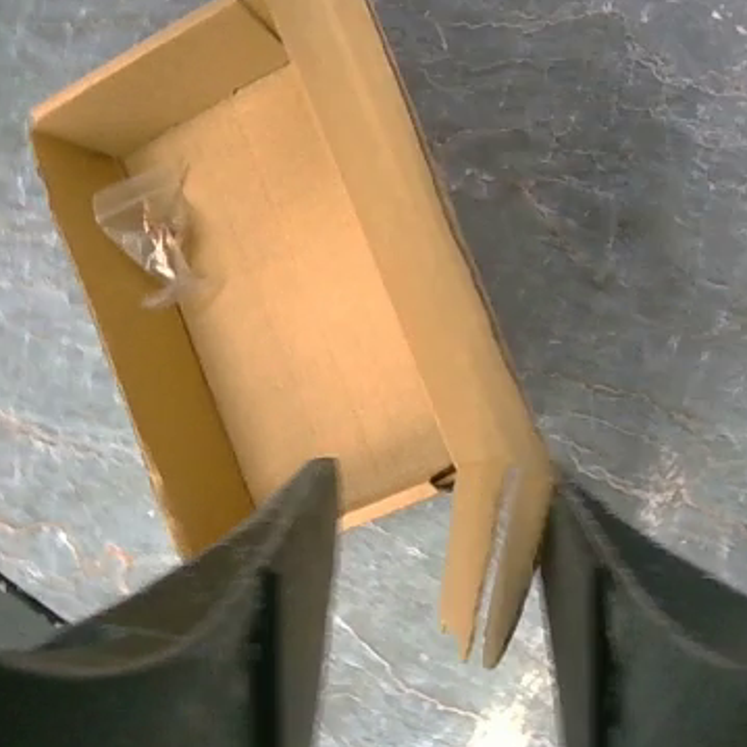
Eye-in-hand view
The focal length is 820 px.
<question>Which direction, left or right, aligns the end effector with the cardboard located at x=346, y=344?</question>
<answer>Left.</answer>
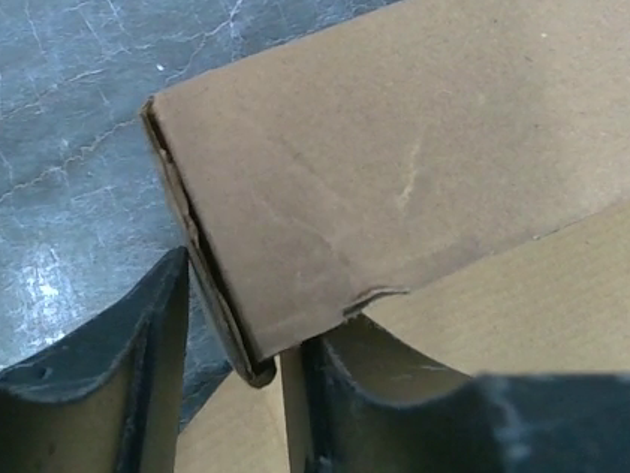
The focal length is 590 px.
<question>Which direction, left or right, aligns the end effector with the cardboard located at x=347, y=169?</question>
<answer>Right.</answer>
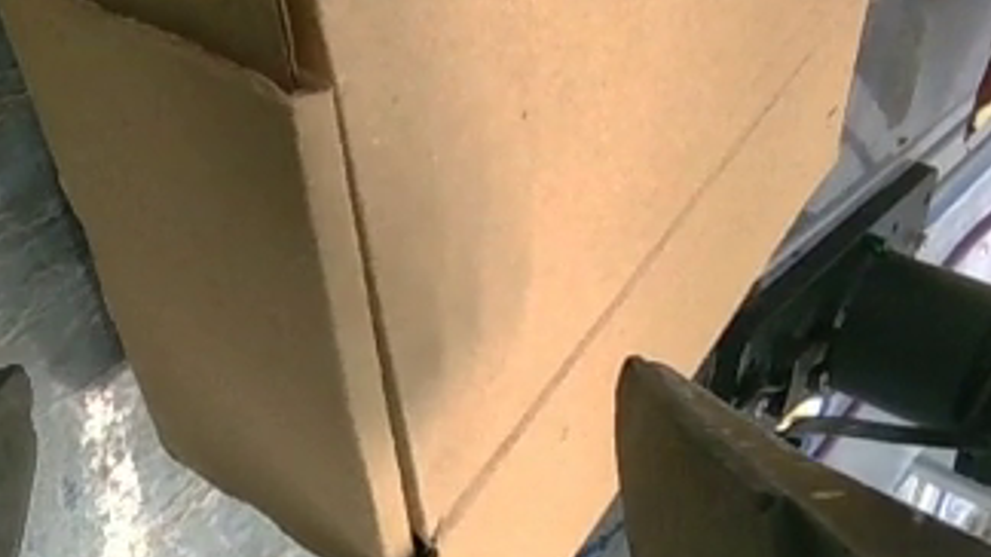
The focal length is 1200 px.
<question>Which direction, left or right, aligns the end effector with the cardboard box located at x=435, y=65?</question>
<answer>Right.</answer>
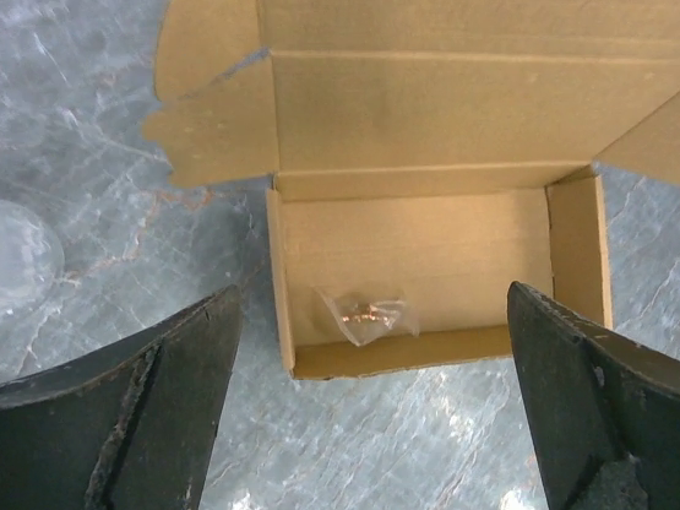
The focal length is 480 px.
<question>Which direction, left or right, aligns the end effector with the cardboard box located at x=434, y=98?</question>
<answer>Right.</answer>
